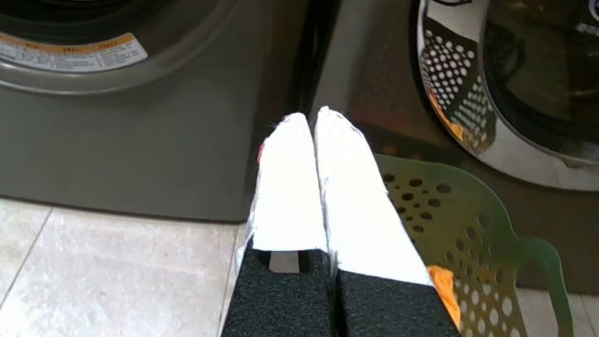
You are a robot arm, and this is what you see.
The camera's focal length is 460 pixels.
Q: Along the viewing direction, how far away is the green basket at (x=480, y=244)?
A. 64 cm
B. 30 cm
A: A. 64 cm
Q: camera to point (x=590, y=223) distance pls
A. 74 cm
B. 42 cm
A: A. 74 cm
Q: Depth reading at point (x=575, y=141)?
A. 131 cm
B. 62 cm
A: B. 62 cm
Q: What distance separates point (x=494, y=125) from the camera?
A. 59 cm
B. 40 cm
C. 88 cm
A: A. 59 cm
